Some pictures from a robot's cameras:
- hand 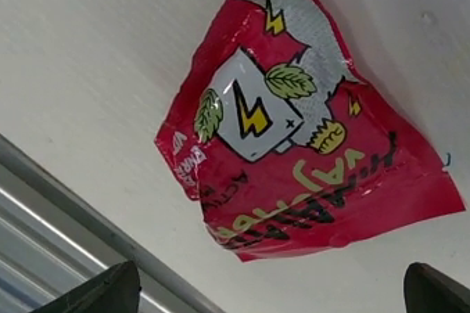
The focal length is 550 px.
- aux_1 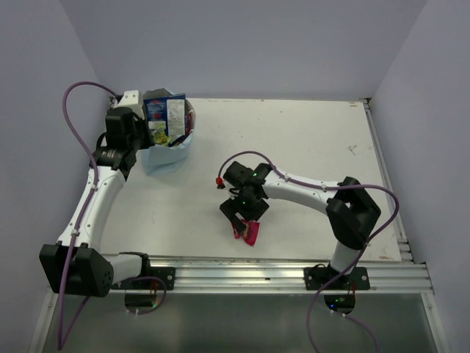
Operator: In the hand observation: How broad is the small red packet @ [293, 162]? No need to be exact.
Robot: 62 millimeters.
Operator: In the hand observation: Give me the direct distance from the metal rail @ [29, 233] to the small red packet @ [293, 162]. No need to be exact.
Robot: 142 millimeters.
